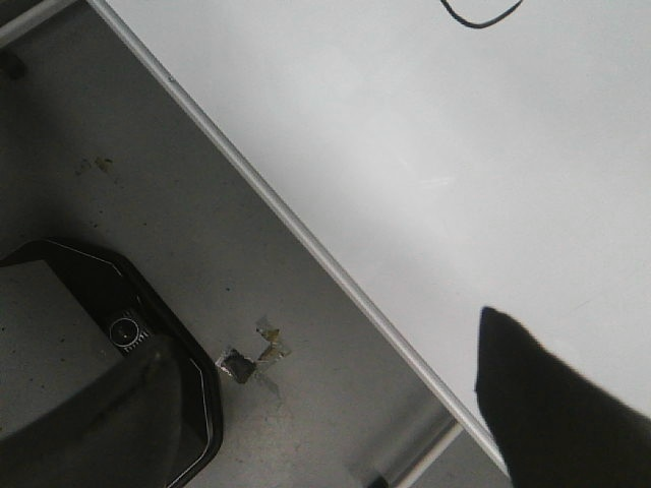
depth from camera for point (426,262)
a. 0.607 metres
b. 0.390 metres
b

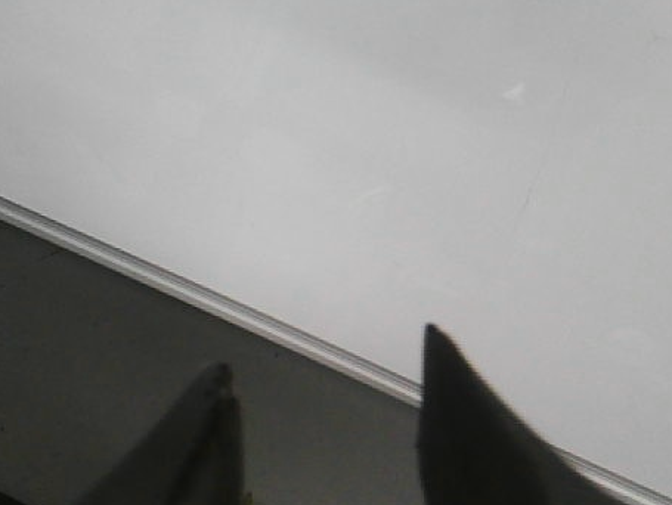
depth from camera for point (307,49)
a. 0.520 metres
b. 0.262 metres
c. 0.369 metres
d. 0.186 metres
c

